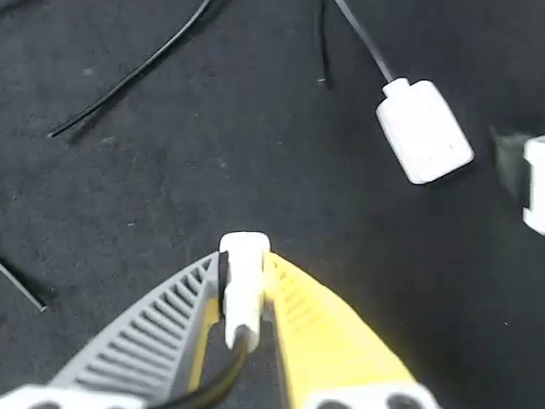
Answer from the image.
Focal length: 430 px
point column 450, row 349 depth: 253mm
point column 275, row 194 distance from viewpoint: 248mm
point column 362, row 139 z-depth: 248mm
